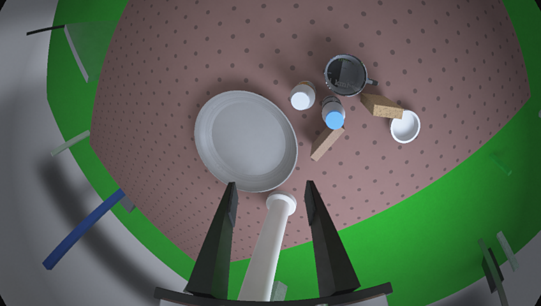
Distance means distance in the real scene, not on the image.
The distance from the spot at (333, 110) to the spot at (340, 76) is 0.12 m.
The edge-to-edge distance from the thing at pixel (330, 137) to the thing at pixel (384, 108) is 0.06 m.
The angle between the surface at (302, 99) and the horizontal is 0 degrees.
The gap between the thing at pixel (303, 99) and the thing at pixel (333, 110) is 0.02 m.
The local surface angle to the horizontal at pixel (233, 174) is 36 degrees.
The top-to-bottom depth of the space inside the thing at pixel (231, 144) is 0.03 m.
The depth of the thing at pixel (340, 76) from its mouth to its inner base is 0.06 m.
